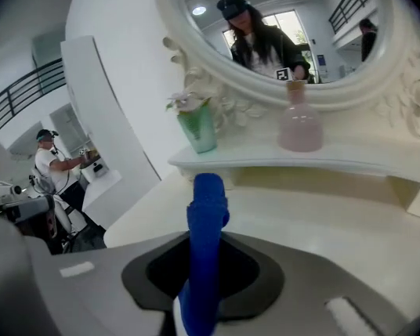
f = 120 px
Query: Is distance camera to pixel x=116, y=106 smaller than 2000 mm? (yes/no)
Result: yes
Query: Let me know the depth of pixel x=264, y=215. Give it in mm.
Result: about 193 mm
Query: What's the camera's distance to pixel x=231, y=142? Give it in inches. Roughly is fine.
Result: about 11 in
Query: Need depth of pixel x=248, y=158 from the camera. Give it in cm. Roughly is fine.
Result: about 19 cm
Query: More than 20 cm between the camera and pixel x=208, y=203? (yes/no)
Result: no
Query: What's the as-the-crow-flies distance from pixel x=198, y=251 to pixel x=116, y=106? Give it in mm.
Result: about 991 mm
